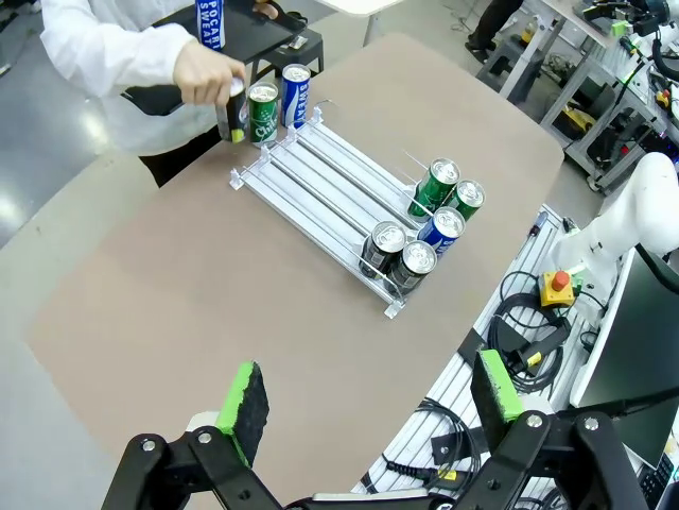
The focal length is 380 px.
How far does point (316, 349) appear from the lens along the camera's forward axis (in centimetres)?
59.6

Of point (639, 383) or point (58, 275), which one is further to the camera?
point (58, 275)

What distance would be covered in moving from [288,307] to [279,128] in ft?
1.24

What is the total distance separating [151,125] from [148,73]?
27.5 cm

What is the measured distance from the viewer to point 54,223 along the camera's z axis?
1.49 m

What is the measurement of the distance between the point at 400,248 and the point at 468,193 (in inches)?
5.95

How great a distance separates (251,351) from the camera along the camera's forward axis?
1.900 ft

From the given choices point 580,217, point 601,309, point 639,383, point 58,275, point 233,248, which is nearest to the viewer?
point 233,248

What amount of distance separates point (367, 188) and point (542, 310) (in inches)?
20.90

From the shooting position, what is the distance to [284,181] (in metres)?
0.70

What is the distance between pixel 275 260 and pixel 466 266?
0.35m

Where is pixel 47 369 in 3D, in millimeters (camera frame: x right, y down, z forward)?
(-498, 189, 503)

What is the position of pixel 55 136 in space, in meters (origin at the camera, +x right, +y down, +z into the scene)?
(-1.607, -0.690, 1.686)

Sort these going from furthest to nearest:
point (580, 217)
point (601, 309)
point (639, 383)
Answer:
point (580, 217), point (601, 309), point (639, 383)

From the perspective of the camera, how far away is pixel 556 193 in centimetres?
196.9

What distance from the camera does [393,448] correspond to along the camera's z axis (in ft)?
2.23

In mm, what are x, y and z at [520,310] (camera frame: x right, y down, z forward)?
(432, 125, 839)

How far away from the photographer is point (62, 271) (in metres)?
1.41

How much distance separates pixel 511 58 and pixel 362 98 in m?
1.68

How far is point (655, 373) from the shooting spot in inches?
29.13

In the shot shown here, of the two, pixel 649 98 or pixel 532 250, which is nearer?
pixel 532 250

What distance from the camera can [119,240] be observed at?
612 millimetres

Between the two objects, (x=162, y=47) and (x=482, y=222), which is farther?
(x=482, y=222)
